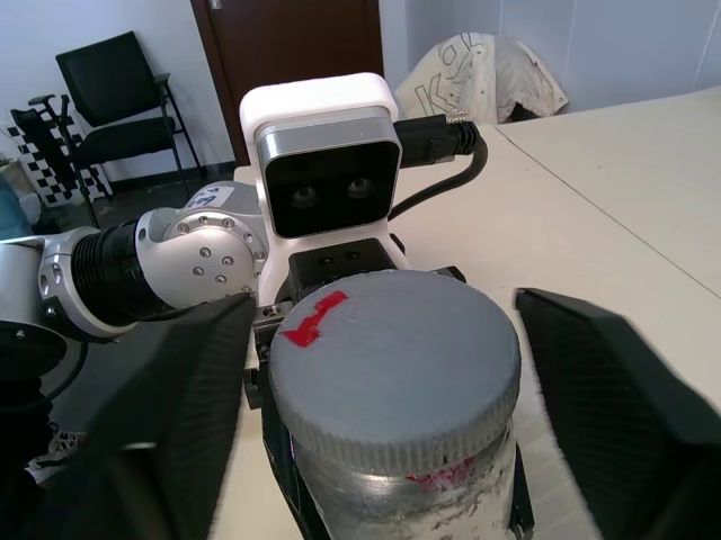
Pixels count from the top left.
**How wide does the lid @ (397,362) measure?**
Approx. 2 inches

